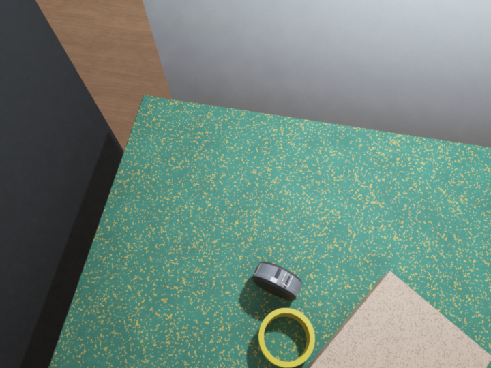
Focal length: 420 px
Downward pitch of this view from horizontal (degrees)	66°
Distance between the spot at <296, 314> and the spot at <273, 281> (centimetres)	7cm
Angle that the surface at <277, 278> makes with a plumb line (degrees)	88°
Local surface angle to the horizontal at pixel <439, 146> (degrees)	0°
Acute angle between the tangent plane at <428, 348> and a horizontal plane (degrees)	0°
